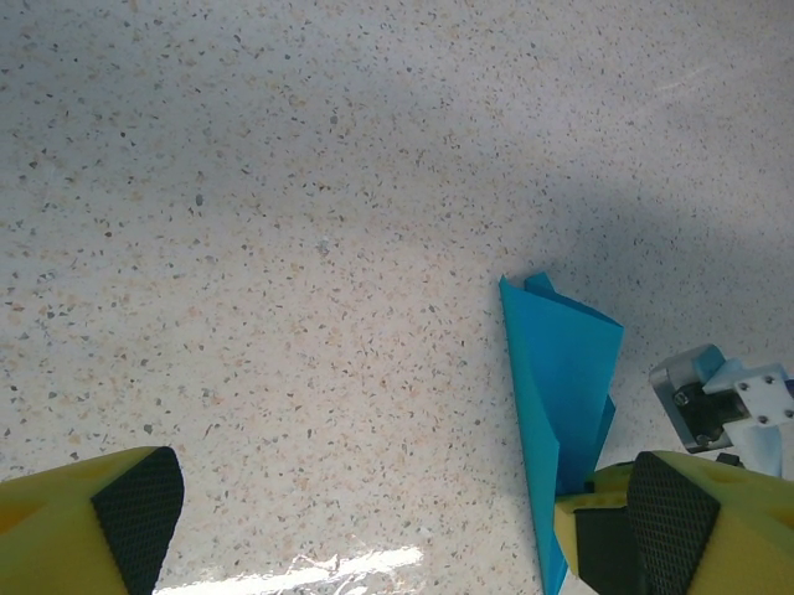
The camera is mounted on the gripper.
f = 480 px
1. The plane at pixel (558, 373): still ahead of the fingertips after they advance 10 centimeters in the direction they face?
Yes
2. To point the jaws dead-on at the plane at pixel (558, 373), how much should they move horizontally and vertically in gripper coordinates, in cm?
9.7 to the right, then 10.8 down
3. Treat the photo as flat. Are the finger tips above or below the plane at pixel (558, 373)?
Below
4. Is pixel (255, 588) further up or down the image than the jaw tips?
Down
